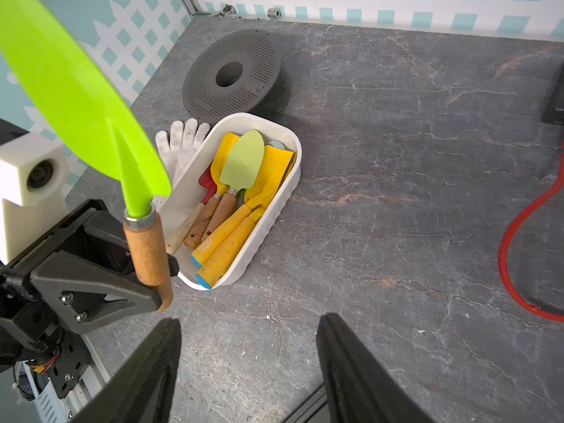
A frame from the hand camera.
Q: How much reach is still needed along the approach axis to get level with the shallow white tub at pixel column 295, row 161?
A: 25.6 centimeters
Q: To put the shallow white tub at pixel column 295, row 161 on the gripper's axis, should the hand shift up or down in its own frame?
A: Down
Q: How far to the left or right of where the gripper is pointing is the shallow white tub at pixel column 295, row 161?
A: Right 6.1 centimeters
